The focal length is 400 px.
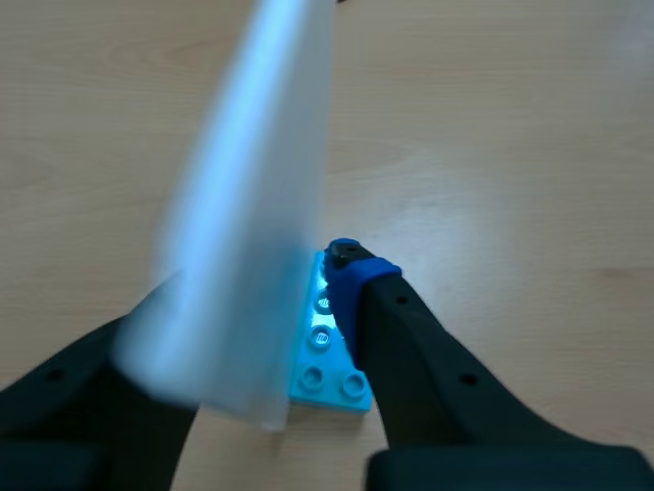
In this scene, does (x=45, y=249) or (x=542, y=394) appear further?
(x=45, y=249)

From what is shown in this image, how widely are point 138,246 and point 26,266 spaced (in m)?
0.058

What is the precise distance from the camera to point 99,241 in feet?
0.708

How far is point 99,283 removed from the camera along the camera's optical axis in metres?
0.204

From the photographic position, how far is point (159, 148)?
0.248 m

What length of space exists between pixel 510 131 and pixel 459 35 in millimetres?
102

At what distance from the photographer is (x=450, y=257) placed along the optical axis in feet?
0.695

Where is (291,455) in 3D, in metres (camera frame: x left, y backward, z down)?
(0.018, -0.170, 0.091)

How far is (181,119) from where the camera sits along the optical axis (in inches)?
10.22

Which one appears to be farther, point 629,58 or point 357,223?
point 629,58

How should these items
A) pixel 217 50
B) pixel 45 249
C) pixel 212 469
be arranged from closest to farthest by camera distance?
pixel 212 469 < pixel 45 249 < pixel 217 50

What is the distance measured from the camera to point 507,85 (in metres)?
0.280

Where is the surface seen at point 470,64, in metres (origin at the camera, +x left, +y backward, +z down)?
(-0.100, -0.289, -0.130)

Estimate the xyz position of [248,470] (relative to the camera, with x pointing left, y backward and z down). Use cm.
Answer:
(3.6, -16.6, 9.5)

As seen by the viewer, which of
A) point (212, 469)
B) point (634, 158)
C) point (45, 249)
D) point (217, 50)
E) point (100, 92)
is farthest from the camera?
point (217, 50)

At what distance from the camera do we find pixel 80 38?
29.8 centimetres

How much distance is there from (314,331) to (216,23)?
26.6cm

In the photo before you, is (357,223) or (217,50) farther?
(217,50)

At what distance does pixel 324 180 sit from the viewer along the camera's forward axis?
237mm

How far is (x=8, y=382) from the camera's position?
181 millimetres

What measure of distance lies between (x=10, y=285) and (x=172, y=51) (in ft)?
0.629

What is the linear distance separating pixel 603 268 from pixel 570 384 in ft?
0.224

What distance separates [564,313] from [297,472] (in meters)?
0.147
